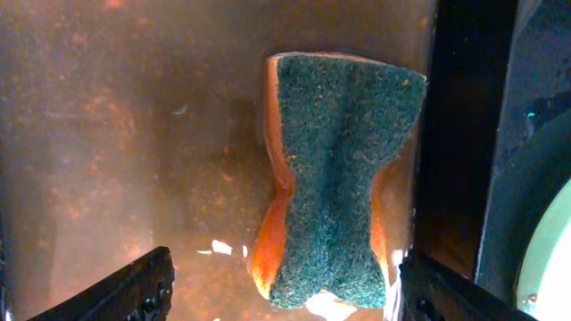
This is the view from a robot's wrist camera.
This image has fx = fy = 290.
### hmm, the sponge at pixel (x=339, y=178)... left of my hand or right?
Pretty sure it's right.

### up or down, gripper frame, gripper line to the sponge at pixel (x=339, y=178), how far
Shift 2.6 cm up to line up.

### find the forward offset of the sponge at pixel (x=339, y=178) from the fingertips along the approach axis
I'd say 1.0 cm.

